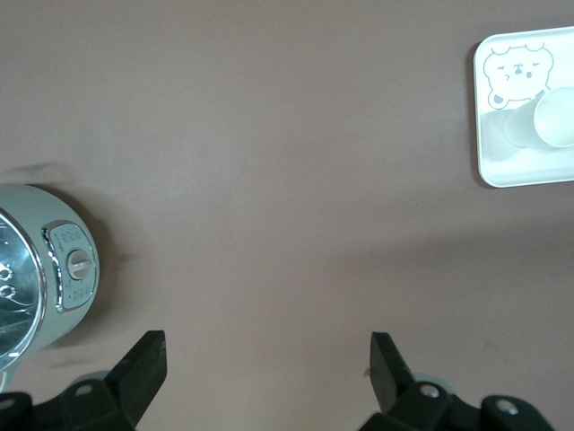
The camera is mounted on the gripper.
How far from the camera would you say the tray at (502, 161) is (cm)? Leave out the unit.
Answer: 52.5
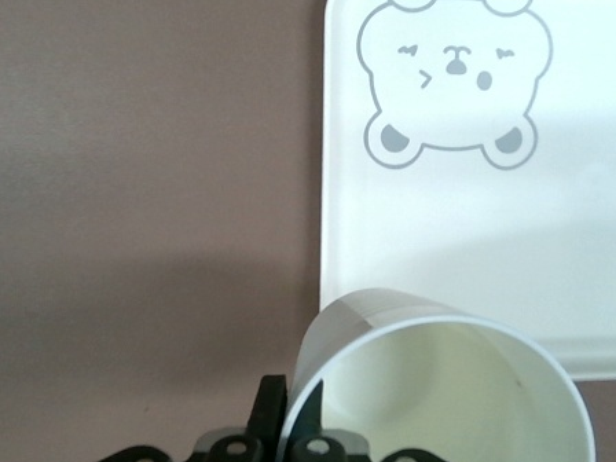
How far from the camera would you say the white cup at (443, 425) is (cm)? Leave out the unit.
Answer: 20.4
